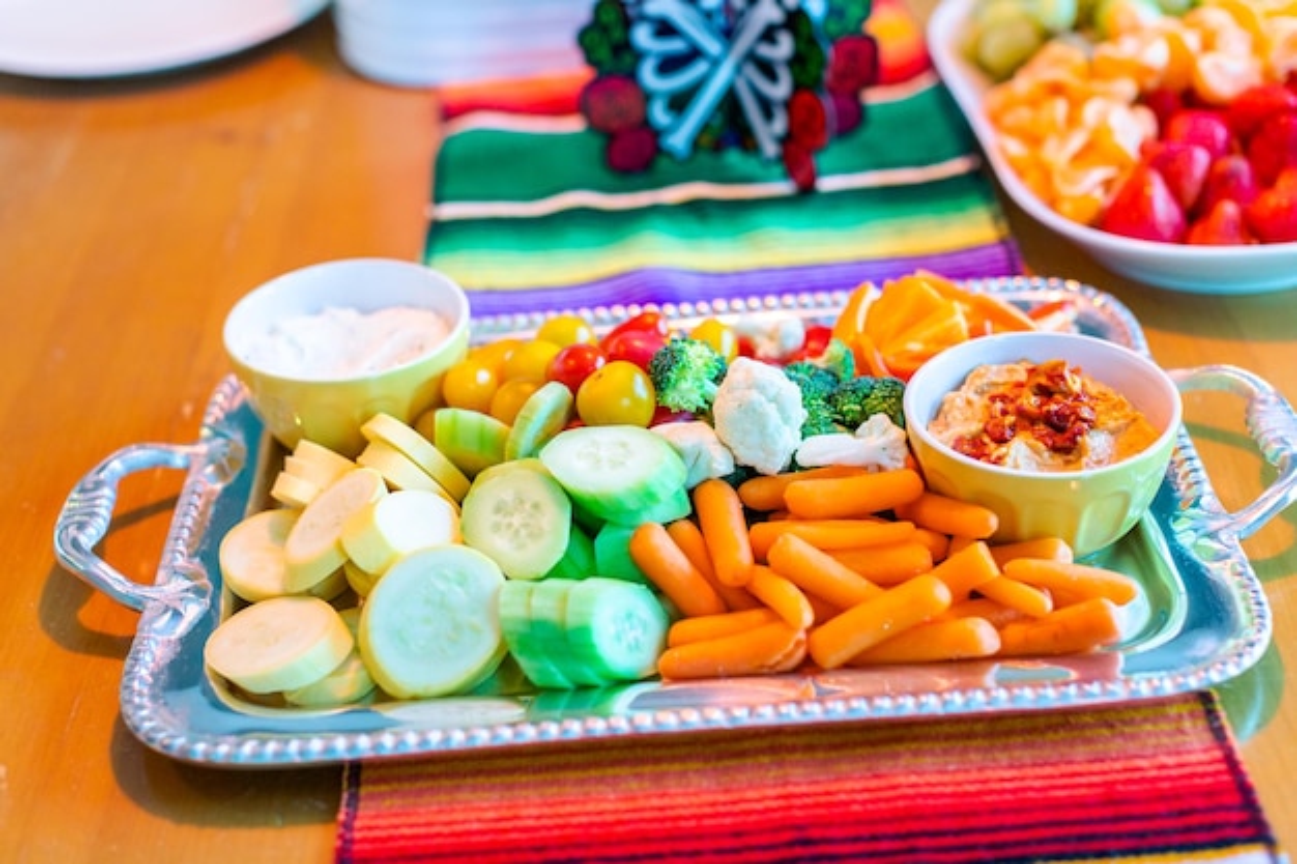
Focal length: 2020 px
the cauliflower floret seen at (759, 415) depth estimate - 70.4 cm.
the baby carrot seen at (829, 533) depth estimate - 69.3 cm.
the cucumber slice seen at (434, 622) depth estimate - 67.4 cm.
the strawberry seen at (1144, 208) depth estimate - 87.7 cm.
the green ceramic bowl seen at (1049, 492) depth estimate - 68.2 cm.
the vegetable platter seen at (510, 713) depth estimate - 65.8 cm.
